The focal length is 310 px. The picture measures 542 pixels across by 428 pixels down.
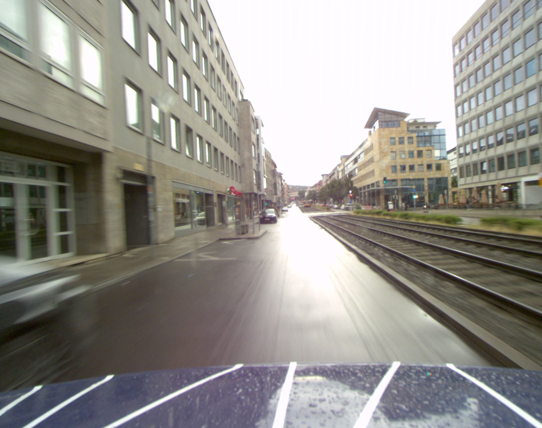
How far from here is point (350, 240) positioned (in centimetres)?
1354

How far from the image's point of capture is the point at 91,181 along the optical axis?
406 inches

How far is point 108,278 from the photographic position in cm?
763

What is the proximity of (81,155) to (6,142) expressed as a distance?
2.44 metres

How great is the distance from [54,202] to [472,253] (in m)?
13.0

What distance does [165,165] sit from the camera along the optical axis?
1518cm

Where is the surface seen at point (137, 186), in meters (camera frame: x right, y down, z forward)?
(-5.42, -1.11, 13.08)

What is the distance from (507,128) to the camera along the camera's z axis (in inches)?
1427

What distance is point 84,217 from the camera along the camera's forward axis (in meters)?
10.1

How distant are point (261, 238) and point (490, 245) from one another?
34.1ft

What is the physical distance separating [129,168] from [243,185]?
82.9ft

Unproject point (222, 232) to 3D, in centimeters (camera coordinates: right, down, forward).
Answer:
(-307, 118, 2029)

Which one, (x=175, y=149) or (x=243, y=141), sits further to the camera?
(x=243, y=141)

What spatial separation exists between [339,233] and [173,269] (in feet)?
34.1

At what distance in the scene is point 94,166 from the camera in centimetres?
1031

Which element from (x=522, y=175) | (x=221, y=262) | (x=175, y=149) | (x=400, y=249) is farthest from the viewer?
(x=522, y=175)

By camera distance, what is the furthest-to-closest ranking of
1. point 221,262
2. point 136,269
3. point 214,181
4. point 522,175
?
point 522,175 → point 214,181 → point 221,262 → point 136,269

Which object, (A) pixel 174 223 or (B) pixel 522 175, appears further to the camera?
(B) pixel 522 175

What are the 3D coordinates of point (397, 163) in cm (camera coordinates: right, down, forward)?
(3018, -1180, 6962)

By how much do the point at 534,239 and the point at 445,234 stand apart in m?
4.40

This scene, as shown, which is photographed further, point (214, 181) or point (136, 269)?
point (214, 181)

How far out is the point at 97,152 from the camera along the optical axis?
9624 mm

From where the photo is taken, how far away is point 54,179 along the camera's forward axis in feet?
33.0
